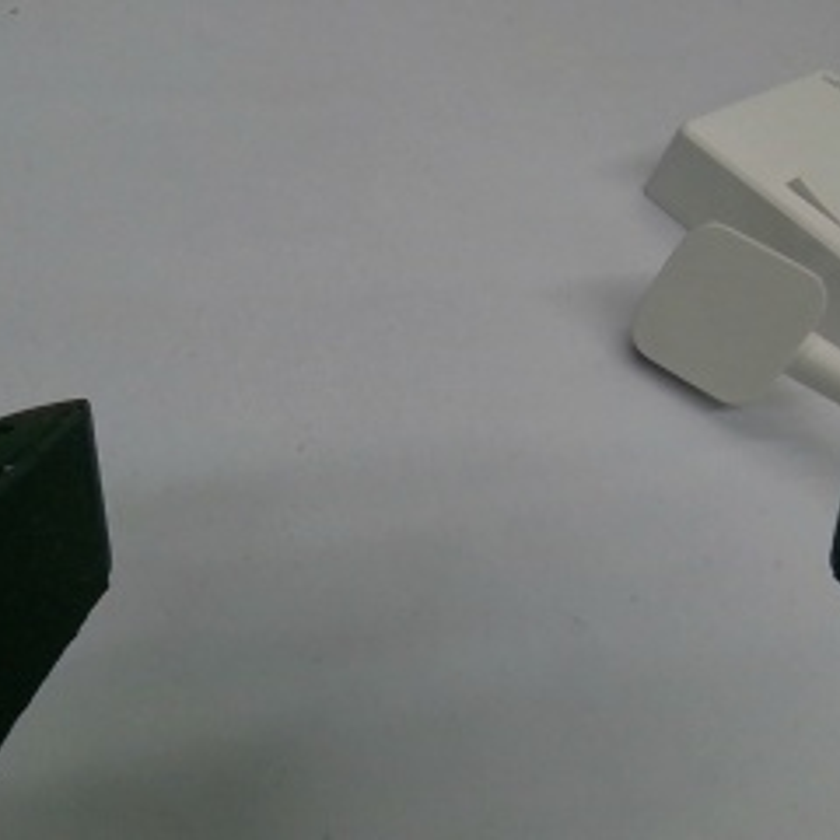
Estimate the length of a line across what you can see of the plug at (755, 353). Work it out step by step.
Physical span ≈ 3.6 cm
Edge pixels: (725, 404), (808, 266)
Apparent span = √((808 - 725)² + (404 - 266)²) = 161 px
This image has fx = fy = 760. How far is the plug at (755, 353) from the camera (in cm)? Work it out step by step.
Distance = focal length · physical span / apparent span = 760 · 3.6 / 161 = 17.0 cm
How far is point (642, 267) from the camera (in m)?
0.217
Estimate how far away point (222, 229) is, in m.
0.193
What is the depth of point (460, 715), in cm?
13.6
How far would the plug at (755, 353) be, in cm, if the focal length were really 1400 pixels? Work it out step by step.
Distance = focal length · physical span / apparent span = 1400 · 3.6 / 161 = 31.3 cm
